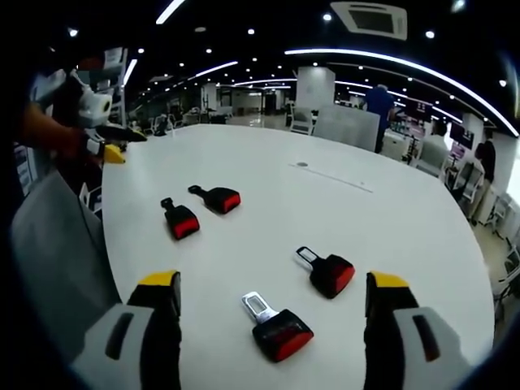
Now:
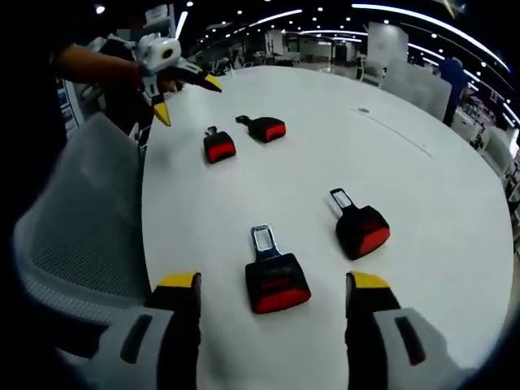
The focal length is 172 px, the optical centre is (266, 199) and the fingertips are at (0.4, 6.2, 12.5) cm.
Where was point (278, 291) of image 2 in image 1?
[289, 339]
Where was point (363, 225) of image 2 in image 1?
[332, 270]
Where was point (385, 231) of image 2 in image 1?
[350, 270]
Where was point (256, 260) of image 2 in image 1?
[257, 323]
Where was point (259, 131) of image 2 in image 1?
[217, 203]
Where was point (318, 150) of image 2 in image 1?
[272, 214]
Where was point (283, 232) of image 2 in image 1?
[268, 294]
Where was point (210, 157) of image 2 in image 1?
[177, 233]
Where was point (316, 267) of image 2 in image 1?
[306, 314]
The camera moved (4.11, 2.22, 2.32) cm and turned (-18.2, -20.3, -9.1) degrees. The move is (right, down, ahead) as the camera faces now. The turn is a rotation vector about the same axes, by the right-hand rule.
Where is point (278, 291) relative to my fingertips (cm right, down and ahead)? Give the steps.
Match in image 1: (289, 339)
Lens distortion: large, but it mostly cancels out here
With the camera's turn undone = (289, 339) rotated by (18.2, 20.3, 9.1) degrees = (329, 278)
Parallax in x = 329 - 278 = 51 px
Pixels from centre = 329 - 266 = 63 px
Depth = (focal length · move right - pixels from centre · move ahead) / parallax = (172 · 4.11 - 63 · 2.32) / 51 = (706.92 - 146.16) / 51 = 560.76 / 51 = 11.0 cm
Right of the camera ≈ 0.9 cm
Down from the camera ≈ 6.6 cm
From the fingertips = (right, down, depth) - fingertips = (0.9, 6.6, 11.0) - (0.4, 6.2, 12.5) = (0.5, 0.4, -1.5) cm
Would closing now pinch that exact spot? yes
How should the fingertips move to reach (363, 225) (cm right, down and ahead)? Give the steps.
Match in image 1: (332, 270)
Lens distortion: too large to triangulate
Depth by eye ≈ 14.5 cm
Right of the camera ≈ 9.3 cm
Down from the camera ≈ 2.5 cm
From the fingertips = (right, down, depth) - fingertips = (9.3, 2.5, 14.5) - (0.4, 6.2, 12.5) = (8.9, -3.7, 2.0) cm
Would closing now pinch that exact spot? no
